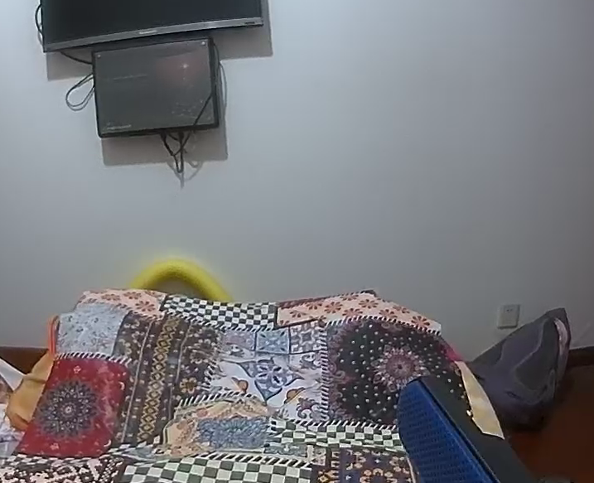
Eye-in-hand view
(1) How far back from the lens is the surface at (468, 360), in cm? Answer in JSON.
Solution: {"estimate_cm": 184.9}
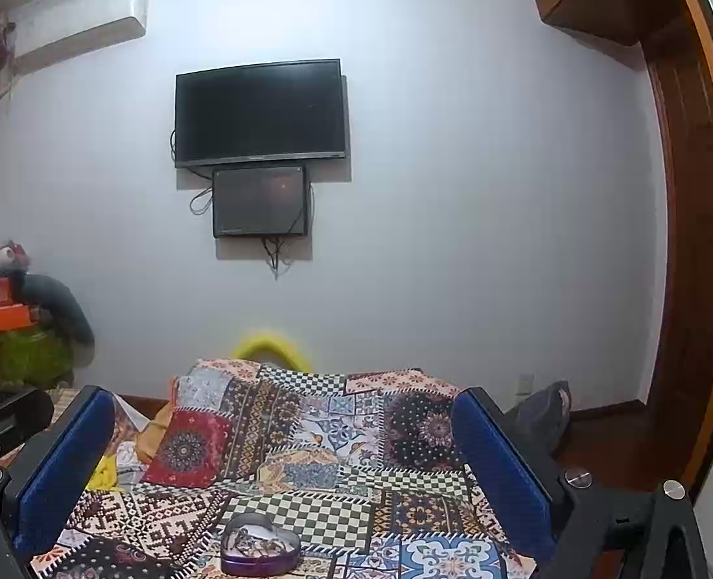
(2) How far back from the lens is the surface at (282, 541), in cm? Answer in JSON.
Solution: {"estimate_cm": 42.9}
